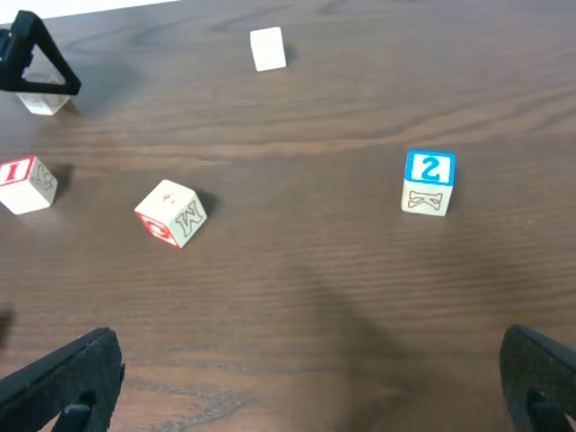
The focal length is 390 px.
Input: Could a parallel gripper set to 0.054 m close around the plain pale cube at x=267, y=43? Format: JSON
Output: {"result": true}
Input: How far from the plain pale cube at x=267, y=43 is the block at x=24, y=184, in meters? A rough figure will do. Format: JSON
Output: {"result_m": 0.25}
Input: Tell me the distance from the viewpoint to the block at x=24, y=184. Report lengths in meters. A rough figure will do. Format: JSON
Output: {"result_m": 0.29}
